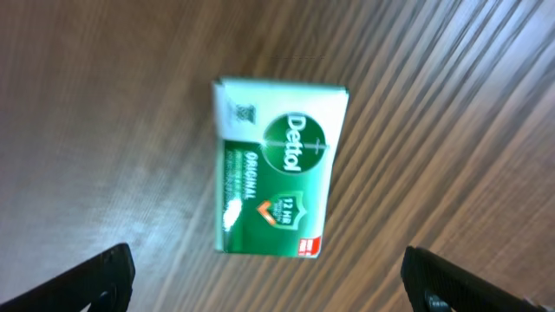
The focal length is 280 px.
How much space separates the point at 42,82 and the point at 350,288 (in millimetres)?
213

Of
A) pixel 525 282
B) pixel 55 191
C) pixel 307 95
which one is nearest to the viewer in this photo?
pixel 307 95

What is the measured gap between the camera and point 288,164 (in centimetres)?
12.6

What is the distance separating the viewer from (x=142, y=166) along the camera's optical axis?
154mm

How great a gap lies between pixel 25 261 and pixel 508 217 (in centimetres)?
29.9

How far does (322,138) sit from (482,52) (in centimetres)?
9.2

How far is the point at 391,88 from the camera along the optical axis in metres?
0.14

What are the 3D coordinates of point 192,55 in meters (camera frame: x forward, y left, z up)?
(0.135, 0.040, 0.048)

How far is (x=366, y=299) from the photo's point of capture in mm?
189

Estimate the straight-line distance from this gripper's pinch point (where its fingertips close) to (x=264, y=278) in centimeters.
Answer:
9.8

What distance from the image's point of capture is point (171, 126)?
0.481ft

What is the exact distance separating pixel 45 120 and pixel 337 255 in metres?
0.18

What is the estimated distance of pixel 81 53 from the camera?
0.440 ft

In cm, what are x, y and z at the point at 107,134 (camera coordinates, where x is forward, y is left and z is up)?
(14.8, 8.8, 1.1)

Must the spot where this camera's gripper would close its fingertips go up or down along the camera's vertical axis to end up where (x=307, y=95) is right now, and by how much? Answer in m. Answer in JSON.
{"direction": "up", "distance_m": 0.059}

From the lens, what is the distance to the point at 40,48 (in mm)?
133

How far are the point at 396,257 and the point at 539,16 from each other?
146mm

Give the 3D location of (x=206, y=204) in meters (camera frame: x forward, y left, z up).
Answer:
(0.163, 0.039, -0.029)

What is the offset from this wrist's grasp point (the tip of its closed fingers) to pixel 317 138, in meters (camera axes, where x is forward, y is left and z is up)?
(0.027, -0.019, 0.042)

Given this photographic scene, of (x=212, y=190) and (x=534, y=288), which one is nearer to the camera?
(x=212, y=190)

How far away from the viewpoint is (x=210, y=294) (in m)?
0.19

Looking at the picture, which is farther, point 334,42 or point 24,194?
point 24,194

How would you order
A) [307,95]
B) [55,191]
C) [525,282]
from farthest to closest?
[525,282] → [55,191] → [307,95]

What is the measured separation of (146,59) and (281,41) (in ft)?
0.21

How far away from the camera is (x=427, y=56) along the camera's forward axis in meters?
0.14

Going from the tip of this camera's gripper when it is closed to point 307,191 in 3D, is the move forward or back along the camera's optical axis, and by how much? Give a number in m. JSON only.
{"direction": "forward", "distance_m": 0.036}

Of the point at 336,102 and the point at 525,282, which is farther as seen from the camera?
the point at 525,282
